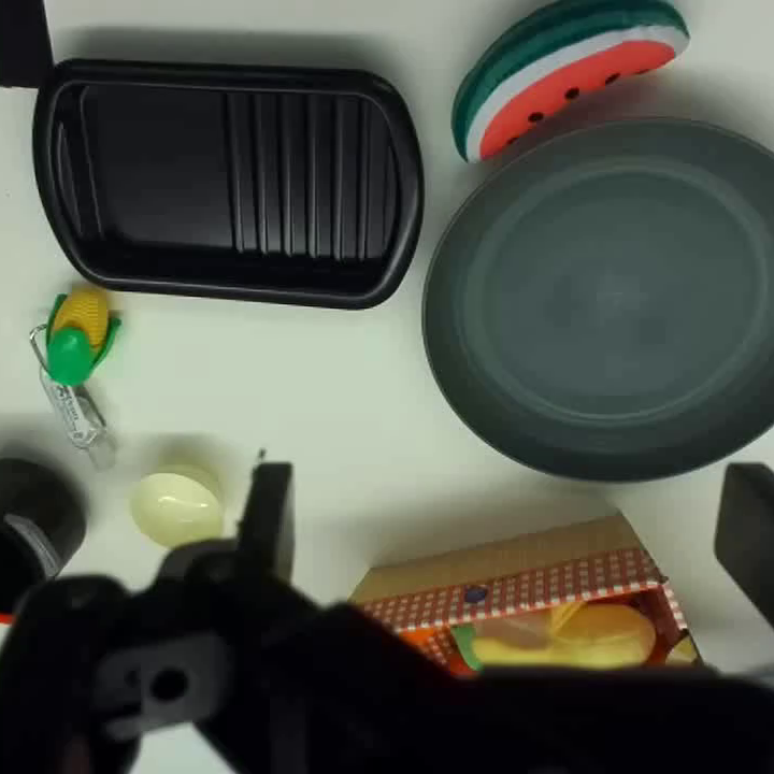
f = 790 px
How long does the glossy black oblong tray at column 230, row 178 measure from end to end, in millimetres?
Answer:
approx. 256 millimetres
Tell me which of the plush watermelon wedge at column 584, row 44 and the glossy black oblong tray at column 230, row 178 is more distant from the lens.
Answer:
the glossy black oblong tray
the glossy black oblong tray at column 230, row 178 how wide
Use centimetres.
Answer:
approx. 15 centimetres
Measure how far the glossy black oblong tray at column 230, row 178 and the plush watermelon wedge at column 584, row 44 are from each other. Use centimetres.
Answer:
approx. 24 centimetres
